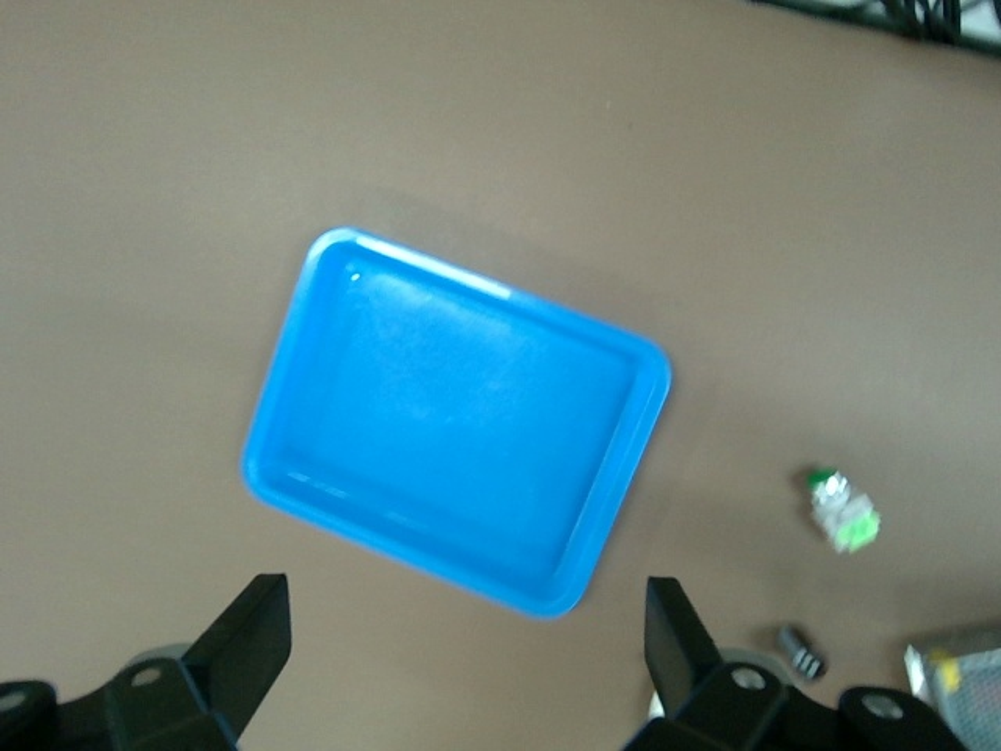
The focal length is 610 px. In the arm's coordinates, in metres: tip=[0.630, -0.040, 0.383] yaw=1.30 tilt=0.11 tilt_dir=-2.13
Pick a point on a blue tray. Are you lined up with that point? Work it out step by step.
Blue tray: pixel (454, 421)
Where the gripper would land: (540, 425)
Error right in the image ~ -0.079 m
Error up in the image ~ 0.005 m
Image right, in the arm's axes = (cos(yaw), sin(yaw)) = (cos(1.30), sin(1.30)) = (0.267, 0.964)
Image up, in the arm's axes = (-sin(yaw), cos(yaw)) = (-0.964, 0.267)
Move = error right * image right + error up * image up = -0.079 * (0.267, 0.964) + 0.005 * (-0.964, 0.267) = (-0.026, -0.075) m
Target = tip + move = (0.630, -0.040) + (-0.026, -0.075) = (0.604, -0.115) m
Distance to move = sqrt((-0.026)**2 + (-0.075)**2) = 0.079 m
Lined up (within 0.02 m)? 0.079 >= 0.02, so no
